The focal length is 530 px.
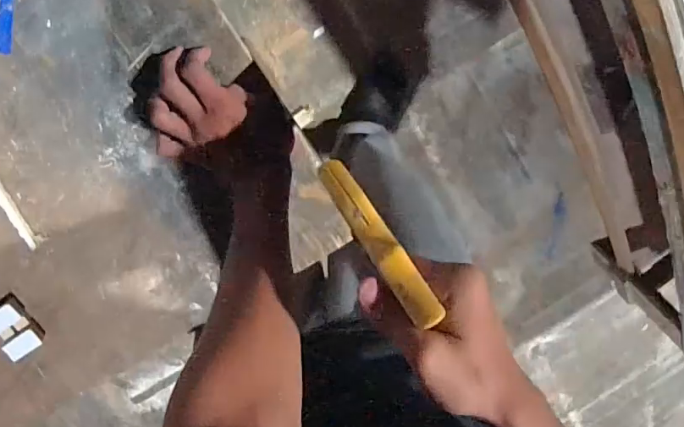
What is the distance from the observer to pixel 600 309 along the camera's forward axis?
1.584 m

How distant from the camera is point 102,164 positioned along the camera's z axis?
0.487 meters

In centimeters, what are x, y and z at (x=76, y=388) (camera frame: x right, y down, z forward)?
(-35.0, 22.3, 59.6)

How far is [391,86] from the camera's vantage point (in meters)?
1.251

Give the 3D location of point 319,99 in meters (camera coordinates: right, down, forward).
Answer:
(-0.053, -0.267, 1.213)

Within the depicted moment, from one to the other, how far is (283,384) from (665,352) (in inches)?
78.61

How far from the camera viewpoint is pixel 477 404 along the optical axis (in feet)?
0.929

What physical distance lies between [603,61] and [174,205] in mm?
1279

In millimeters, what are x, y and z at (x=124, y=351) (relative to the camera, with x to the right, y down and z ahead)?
(-266, 164, 584)

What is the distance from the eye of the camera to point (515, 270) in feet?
4.909

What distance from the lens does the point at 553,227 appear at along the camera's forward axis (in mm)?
1440

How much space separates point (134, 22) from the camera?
0.438m

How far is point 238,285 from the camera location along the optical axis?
0.367 meters

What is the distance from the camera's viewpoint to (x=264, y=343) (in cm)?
31.9

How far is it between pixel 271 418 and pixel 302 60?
3.301ft
